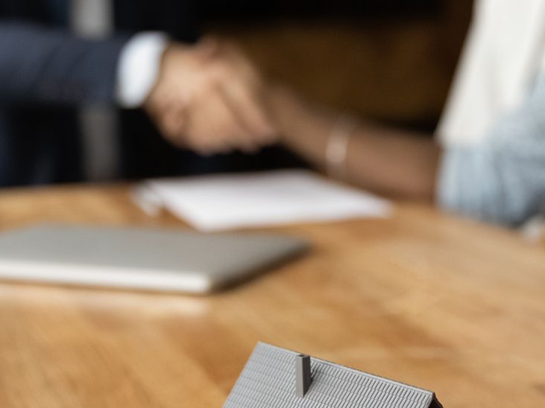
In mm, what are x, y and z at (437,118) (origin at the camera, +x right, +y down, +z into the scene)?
(874, -452, 6129)

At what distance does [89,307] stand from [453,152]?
29.5 inches

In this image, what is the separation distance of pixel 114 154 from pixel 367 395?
2022 millimetres

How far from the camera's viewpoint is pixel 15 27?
2.01m

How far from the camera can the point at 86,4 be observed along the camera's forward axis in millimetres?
2522

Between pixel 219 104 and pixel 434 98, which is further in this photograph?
pixel 434 98

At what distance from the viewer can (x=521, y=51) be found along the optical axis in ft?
7.85

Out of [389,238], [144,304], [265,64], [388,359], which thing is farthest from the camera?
[265,64]

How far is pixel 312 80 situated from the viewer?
5923 millimetres

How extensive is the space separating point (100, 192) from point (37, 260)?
0.60 metres

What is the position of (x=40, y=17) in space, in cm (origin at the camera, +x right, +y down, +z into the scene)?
(-47, -38, 241)

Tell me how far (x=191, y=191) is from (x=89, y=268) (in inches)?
22.6

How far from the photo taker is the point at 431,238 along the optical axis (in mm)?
1368

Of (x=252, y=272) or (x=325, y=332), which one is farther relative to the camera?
(x=252, y=272)

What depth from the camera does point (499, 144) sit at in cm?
170

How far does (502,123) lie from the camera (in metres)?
1.74

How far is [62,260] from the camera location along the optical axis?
1.20 m

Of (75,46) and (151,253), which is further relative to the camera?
(75,46)

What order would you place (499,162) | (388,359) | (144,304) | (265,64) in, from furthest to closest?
(265,64), (499,162), (144,304), (388,359)

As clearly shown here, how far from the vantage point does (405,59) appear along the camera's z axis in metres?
6.10

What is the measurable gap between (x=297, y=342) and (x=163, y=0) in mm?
1779

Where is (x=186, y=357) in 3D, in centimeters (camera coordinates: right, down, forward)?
(-7, 12, 92)

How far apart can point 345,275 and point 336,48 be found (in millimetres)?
4867
